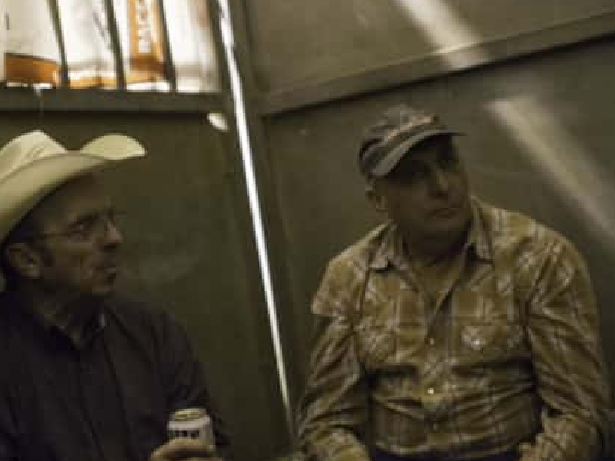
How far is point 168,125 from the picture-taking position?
4456 millimetres

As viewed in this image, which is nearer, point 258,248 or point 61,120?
point 61,120

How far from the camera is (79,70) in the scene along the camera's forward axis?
13.6 feet

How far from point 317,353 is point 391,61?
1436 millimetres

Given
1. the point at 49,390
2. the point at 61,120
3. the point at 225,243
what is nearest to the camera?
the point at 49,390

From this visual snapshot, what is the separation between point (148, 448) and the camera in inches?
125

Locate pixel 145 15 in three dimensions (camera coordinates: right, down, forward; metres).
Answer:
(-0.66, -0.87, 4.46)

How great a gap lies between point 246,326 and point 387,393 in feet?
4.54

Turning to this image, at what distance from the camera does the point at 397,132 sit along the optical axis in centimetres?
332

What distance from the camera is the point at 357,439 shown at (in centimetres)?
341

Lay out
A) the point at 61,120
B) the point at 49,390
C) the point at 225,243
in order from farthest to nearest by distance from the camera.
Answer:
the point at 225,243 > the point at 61,120 > the point at 49,390

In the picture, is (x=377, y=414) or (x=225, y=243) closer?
(x=377, y=414)

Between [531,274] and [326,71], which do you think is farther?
[326,71]

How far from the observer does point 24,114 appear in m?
3.81

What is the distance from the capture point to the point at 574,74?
4.02 meters

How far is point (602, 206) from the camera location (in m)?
4.03

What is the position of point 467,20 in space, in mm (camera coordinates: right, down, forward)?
(610, -803, 4226)

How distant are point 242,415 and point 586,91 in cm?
187

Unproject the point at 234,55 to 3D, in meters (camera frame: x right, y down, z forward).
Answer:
(-0.32, -0.76, 4.81)

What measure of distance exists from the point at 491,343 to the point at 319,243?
5.19 feet

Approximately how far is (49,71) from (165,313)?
106 centimetres

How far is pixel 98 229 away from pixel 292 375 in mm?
1801

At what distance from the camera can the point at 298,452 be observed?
4675 millimetres
